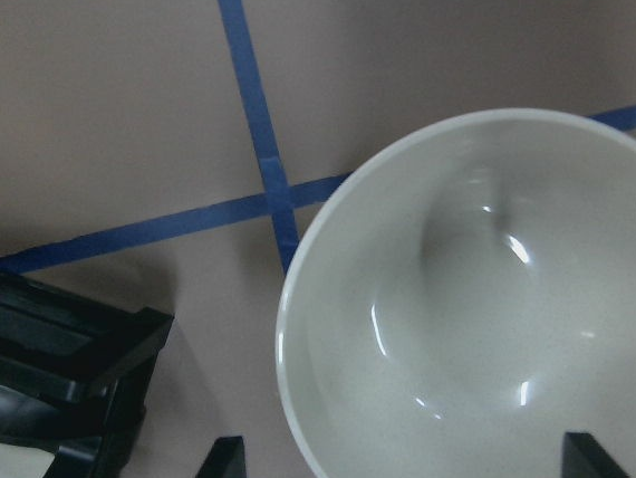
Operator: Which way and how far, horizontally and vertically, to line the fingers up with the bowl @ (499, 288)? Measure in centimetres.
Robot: right 4.9; up 3.6
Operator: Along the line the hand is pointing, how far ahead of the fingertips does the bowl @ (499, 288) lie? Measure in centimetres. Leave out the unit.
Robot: 7.7
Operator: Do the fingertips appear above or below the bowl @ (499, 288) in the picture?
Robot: below
